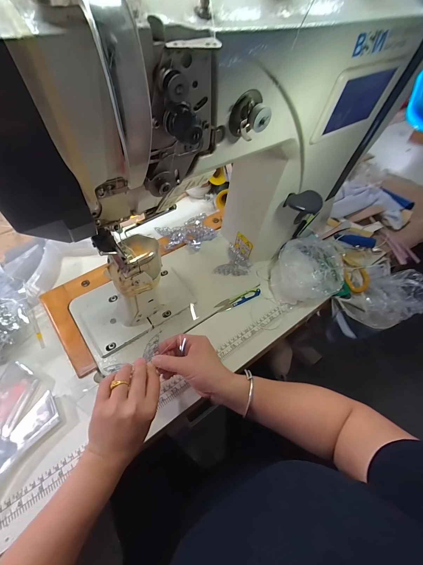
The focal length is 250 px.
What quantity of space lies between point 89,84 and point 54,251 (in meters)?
0.494

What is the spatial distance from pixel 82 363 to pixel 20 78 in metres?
0.406

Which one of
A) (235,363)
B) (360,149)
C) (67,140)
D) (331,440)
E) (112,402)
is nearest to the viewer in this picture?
(67,140)

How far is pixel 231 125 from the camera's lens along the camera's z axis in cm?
24.1

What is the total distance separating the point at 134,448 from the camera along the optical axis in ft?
0.994

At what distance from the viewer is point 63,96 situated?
0.157 m

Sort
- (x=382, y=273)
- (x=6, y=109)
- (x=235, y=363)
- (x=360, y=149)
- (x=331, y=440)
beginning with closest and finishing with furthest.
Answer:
(x=6, y=109), (x=331, y=440), (x=360, y=149), (x=382, y=273), (x=235, y=363)

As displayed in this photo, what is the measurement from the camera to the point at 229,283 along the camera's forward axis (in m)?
0.703

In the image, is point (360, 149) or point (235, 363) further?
point (235, 363)

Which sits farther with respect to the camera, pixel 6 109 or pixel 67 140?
pixel 67 140

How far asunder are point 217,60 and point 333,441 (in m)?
0.435

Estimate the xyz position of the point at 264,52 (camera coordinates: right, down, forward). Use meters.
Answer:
(0.044, -0.190, 0.211)

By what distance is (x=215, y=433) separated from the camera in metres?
0.968

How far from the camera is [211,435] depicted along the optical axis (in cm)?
96.4

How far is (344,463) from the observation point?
12.66 inches

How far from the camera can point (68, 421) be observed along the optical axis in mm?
387

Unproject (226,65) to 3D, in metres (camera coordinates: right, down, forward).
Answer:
(0.012, -0.169, 0.199)

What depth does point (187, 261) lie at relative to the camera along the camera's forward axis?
568mm

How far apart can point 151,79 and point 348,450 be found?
1.426 feet

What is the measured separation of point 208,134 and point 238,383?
0.304 meters

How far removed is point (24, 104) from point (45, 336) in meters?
0.432

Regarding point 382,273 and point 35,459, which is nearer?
point 35,459

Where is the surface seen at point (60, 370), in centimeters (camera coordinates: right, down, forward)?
(-25.9, 15.0, 43.6)
